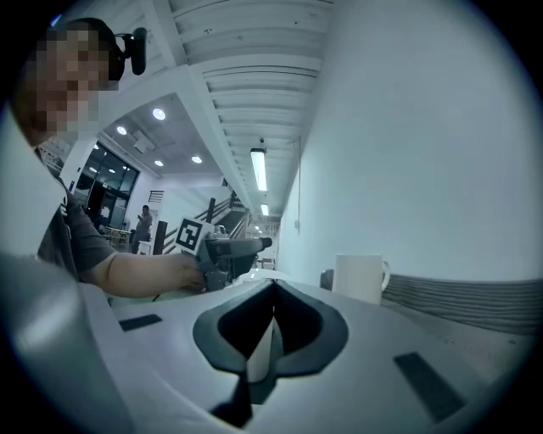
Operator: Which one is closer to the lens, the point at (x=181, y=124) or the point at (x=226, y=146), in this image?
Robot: the point at (x=226, y=146)
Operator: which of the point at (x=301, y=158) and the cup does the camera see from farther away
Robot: the point at (x=301, y=158)
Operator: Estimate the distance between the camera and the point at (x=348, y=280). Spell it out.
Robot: one hundred seventy-one millimetres
